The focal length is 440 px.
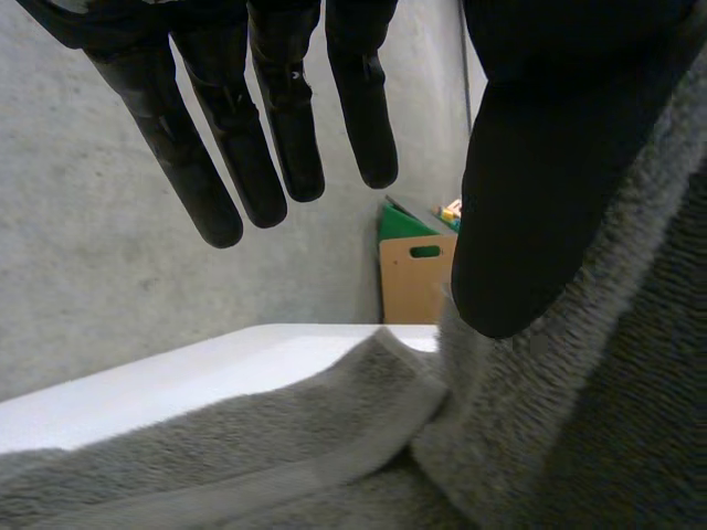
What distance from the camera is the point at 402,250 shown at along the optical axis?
1269mm

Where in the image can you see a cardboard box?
(413, 276)

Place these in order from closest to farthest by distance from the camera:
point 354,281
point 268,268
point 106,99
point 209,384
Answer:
point 209,384 < point 106,99 < point 268,268 < point 354,281

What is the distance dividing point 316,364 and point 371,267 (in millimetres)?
822

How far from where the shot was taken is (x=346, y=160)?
1195mm

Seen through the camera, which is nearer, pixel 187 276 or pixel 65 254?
pixel 65 254

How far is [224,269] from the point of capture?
2.547 feet

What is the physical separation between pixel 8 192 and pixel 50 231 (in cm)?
5.9

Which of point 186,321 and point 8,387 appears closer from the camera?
point 8,387

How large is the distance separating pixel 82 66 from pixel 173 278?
31.3 centimetres

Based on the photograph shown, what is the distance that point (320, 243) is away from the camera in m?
1.06

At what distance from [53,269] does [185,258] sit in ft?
0.65

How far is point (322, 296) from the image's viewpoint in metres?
1.06

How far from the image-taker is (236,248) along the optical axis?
0.80 metres

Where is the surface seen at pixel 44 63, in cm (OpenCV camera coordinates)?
(-38.0, -25.2, 52.7)

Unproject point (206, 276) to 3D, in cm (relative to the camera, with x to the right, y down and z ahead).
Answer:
(-25.3, 1.3, 73.6)

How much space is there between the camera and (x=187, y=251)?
27.70 inches

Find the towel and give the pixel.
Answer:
(220, 454)

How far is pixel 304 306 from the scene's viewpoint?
0.99 m
